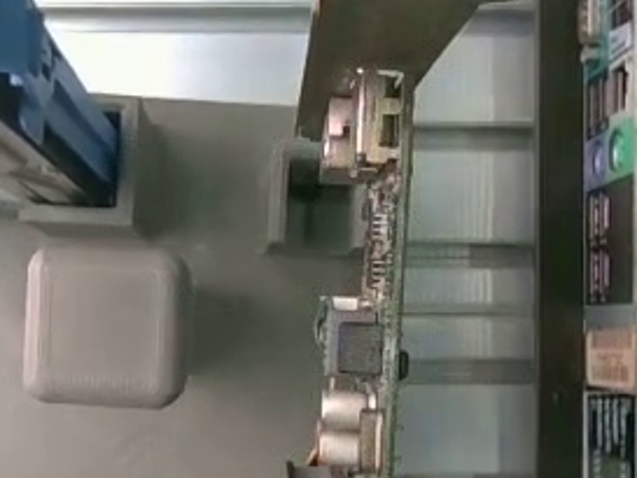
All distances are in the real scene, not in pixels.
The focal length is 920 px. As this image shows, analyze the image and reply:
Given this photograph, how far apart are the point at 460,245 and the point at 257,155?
0.075 meters

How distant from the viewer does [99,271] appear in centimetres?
16.5

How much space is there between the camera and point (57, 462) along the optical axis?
297 millimetres

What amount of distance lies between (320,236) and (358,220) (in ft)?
0.042

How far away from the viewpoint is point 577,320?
11.80 inches

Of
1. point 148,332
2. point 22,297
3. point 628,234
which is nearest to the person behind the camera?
point 148,332

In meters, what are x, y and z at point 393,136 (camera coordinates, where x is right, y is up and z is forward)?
(0.011, 0.015, 0.144)

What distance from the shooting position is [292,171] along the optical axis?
27.7cm

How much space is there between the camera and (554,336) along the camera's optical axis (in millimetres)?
300

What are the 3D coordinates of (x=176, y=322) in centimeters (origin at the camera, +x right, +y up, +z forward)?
(-2.6, -1.5, 16.7)

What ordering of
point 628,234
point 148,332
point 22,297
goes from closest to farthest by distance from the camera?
point 148,332, point 628,234, point 22,297

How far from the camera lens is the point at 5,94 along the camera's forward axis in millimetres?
169

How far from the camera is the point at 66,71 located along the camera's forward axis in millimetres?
207

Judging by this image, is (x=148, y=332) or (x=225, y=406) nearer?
(x=148, y=332)

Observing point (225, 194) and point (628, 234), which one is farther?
point (225, 194)

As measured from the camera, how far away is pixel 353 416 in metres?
0.148

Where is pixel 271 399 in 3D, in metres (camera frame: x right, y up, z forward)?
(-0.016, -0.054, 0.304)

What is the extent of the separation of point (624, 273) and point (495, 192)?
6.3 cm

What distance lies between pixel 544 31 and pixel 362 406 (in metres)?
0.196

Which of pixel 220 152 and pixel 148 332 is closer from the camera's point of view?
pixel 148 332

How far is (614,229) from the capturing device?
0.280 m

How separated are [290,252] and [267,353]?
3.4 cm

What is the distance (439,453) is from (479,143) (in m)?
0.107
